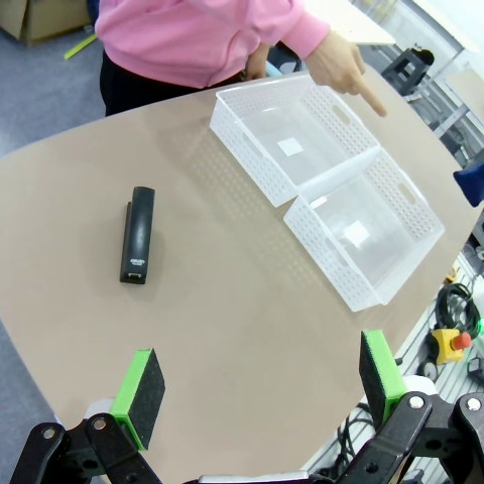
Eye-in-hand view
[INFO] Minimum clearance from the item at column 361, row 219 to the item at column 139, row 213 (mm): 187
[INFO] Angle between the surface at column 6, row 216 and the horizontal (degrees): 0
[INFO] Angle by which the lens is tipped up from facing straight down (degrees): 36
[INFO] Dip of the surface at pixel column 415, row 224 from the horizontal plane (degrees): 83
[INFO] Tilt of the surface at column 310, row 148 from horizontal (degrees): 1
